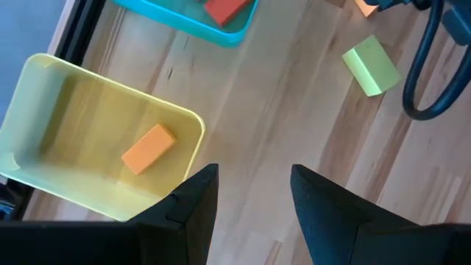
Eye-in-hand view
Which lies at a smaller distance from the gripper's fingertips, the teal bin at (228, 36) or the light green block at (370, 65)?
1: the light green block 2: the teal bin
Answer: 2
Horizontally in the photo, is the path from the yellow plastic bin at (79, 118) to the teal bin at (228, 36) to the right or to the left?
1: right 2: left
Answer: 1
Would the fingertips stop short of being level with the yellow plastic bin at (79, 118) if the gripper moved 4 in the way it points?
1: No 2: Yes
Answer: 2
